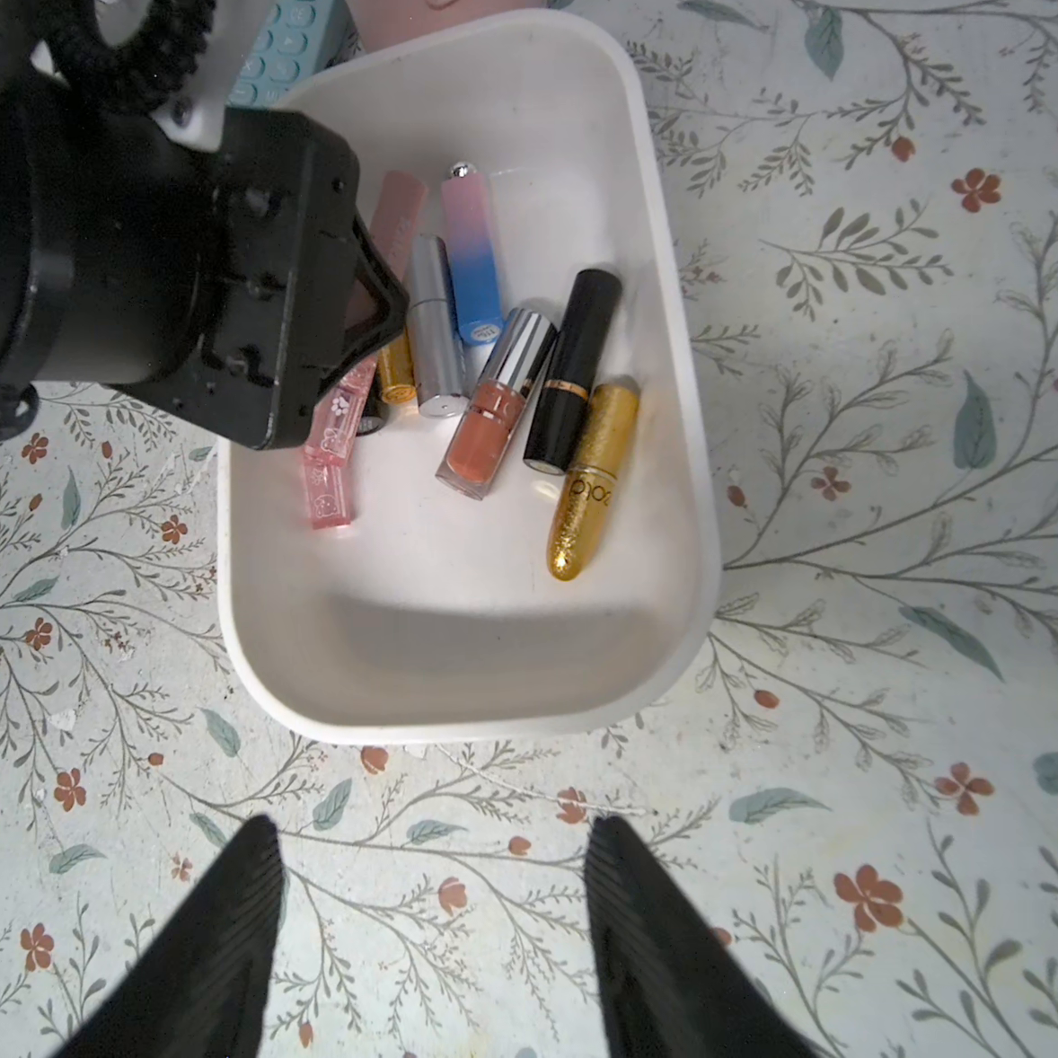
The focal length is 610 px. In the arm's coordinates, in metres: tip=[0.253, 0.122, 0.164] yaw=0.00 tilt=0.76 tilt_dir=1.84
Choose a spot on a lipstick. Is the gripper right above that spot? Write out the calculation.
Lipstick: pixel (524, 345)
Going straight down, the gripper lands at: (540, 749)
Error right in the picture ≈ 0.001 m
Error up in the picture ≈ 0.151 m
Picture right, in the arm's axes = (cos(yaw), sin(yaw)) = (cos(0.00), sin(0.00)) = (1.000, 0.000)
Picture up, in the arm's axes = (-sin(yaw), cos(yaw)) = (0.000, 1.000)
Move = error right * picture right + error up * picture up = 0.001 * (1.000, 0.000) + 0.151 * (0.000, 1.000) = (0.001, 0.151) m
New position = tip + move = (0.253, 0.122) + (0.001, 0.151) = (0.254, 0.273) m
Length of the move = sqrt(0.001^2 + 0.151^2) = 0.151 m
Lined up (within 0.02 m)? 0.151 >= 0.02, so no
